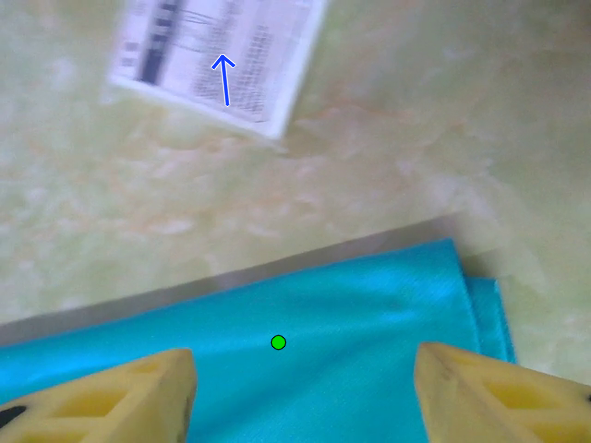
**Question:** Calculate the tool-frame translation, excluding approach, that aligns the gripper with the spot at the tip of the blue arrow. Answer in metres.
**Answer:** 0.036m to the left; 0.072m up

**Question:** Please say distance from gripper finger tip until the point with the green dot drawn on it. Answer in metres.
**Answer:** approx. 0.081m

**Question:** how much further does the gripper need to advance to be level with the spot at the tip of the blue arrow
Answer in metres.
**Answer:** approx. 0.107m

